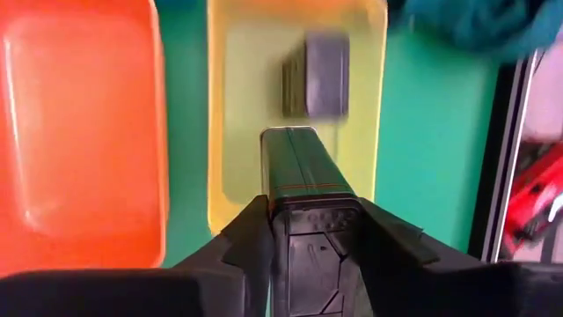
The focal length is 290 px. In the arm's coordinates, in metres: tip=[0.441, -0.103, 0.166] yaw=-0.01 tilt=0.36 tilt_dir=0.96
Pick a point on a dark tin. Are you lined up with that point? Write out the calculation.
Dark tin: at (299, 167)
Spot straight below the gripper: (313, 208)
Error right in the picture ~ -0.006 m
Error up in the picture ~ 0.016 m
Picture right, in the arm's axes = (cos(yaw), sin(yaw)) = (cos(-0.01), sin(-0.01)) = (1.000, -0.010)
Picture up, in the arm's axes = (-sin(yaw), cos(yaw)) = (0.010, 1.000)
Move = error right * picture right + error up * picture up = -0.006 * (1.000, -0.010) + 0.016 * (0.010, 1.000) = (-0.006, 0.016) m
Target = tip + move = (0.441, -0.103) + (-0.006, 0.016) = (0.435, -0.087) m
Length of the move = sqrt((-0.006)**2 + 0.016**2) = 0.017 m
Lined up (within 0.02 m)? 0.017 < 0.02, so yes
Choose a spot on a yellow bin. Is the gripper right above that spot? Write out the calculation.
Yellow bin: at (230, 106)
Spot straight below the gripper: (313, 208)
Error right in the picture ~ -0.028 m
Error up in the picture ~ 0.057 m
Picture right, in the arm's axes = (cos(yaw), sin(yaw)) = (cos(-0.01), sin(-0.01)) = (1.000, -0.010)
Picture up, in the arm's axes = (-sin(yaw), cos(yaw)) = (0.010, 1.000)
Move = error right * picture right + error up * picture up = -0.028 * (1.000, -0.010) + 0.057 * (0.010, 1.000) = (-0.027, 0.057) m
Target = tip + move = (0.441, -0.103) + (-0.027, 0.057) = (0.414, -0.046) m
Length of the move = sqrt((-0.027)**2 + 0.057**2) = 0.063 m
Lined up (within 0.02 m)? 0.063 >= 0.02, so no
